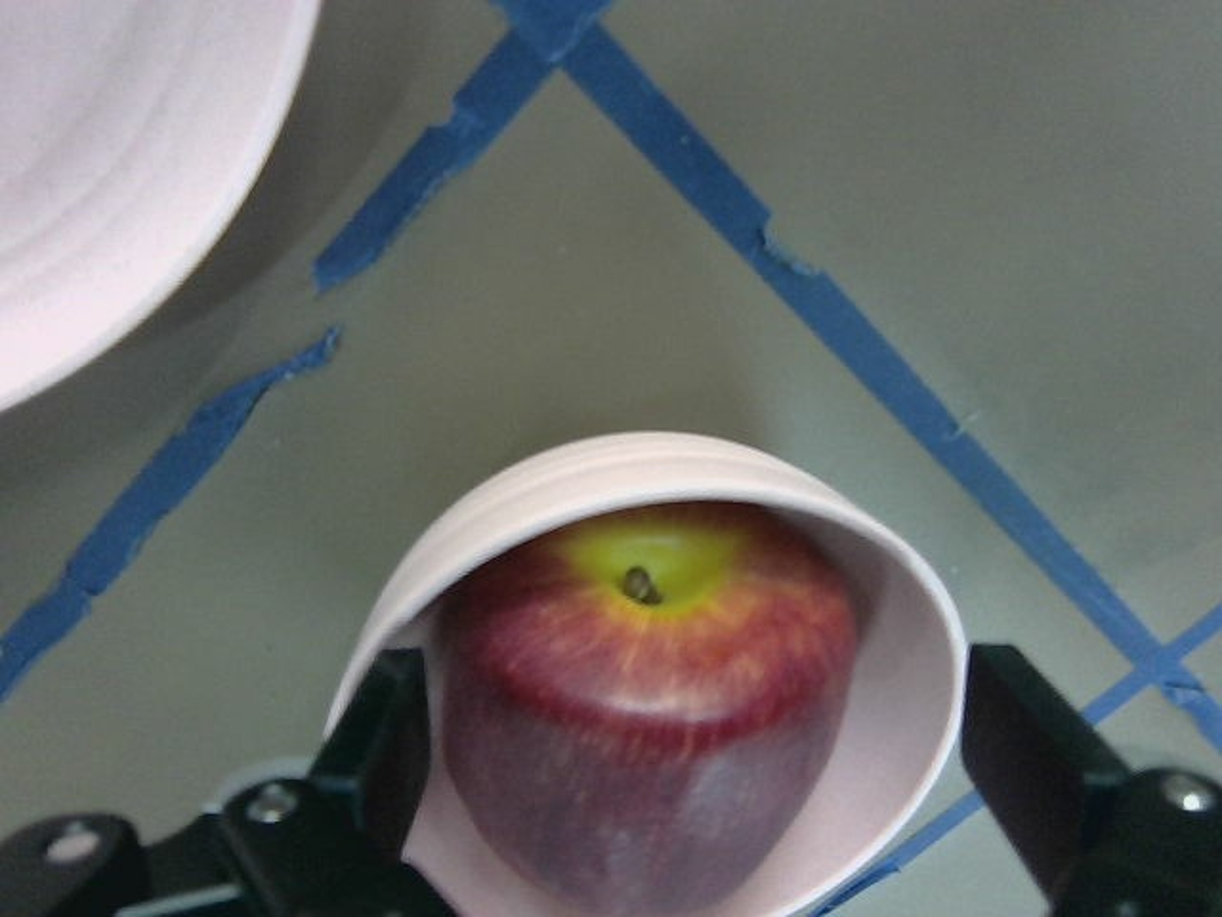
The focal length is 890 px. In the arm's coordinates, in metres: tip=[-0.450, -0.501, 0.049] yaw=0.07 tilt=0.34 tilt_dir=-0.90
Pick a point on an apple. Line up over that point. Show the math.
Apple: pixel (646, 663)
Going straight down, the gripper lands at: (690, 671)
Gap right in the picture ≈ -0.009 m
Gap up in the picture ≈ 0.011 m
Picture right, in the arm's axes = (cos(yaw), sin(yaw)) = (cos(0.07), sin(0.07)) = (0.998, 0.070)
Picture up, in the arm's axes = (-sin(yaw), cos(yaw)) = (-0.070, 0.998)
Move = gap right * picture right + gap up * picture up = -0.009 * (0.998, 0.070) + 0.011 * (-0.070, 0.998) = (-0.010, 0.010) m
Goal = tip + move = (-0.450, -0.501) + (-0.010, 0.010) = (-0.460, -0.491) m
Distance to move = sqrt((-0.010)^2 + 0.010^2) = 0.014 m
Lined up already (within 0.02 m)? 0.014 < 0.02, so yes
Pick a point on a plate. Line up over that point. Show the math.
Plate: pixel (142, 109)
Going straight down, the gripper lands at: (690, 671)
Gap right in the picture ≈ -0.077 m
Gap up in the picture ≈ 0.094 m
Picture right, in the arm's axes = (cos(yaw), sin(yaw)) = (cos(0.07), sin(0.07)) = (0.998, 0.070)
Picture up, in the arm's axes = (-sin(yaw), cos(yaw)) = (-0.070, 0.998)
Move = gap right * picture right + gap up * picture up = -0.077 * (0.998, 0.070) + 0.094 * (-0.070, 0.998) = (-0.083, 0.088) m
Goal = tip + move = (-0.450, -0.501) + (-0.083, 0.088) = (-0.533, -0.413) m
Distance to move = sqrt((-0.083)^2 + 0.088^2) = 0.121 m
Lined up already (within 0.02 m)? 0.121 >= 0.02, so no
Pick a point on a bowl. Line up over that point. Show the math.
Bowl: pixel (905, 692)
Going straight down, the gripper lands at: (690, 671)
Gap right in the picture ≈ 0.046 m
Gap up in the picture ≈ -0.018 m
Picture right, in the arm's axes = (cos(yaw), sin(yaw)) = (cos(0.07), sin(0.07)) = (0.998, 0.070)
Picture up, in the arm's axes = (-sin(yaw), cos(yaw)) = (-0.070, 0.998)
Move = gap right * picture right + gap up * picture up = 0.046 * (0.998, 0.070) + (-0.018) * (-0.070, 0.998) = (0.047, -0.015) m
Goal = tip + move = (-0.450, -0.501) + (0.047, -0.015) = (-0.403, -0.516) m
Distance to move = sqrt(0.047^2 + (-0.015)^2) = 0.049 m
Lined up already (within 0.02 m)? 0.049 >= 0.02, so no
